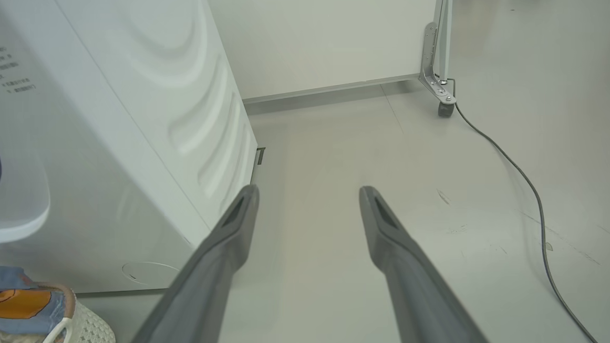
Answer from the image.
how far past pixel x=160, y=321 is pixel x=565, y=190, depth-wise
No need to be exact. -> 496 millimeters
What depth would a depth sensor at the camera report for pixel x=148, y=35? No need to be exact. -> 346 millimeters
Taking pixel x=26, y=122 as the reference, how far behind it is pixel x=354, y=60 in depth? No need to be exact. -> 616 millimeters
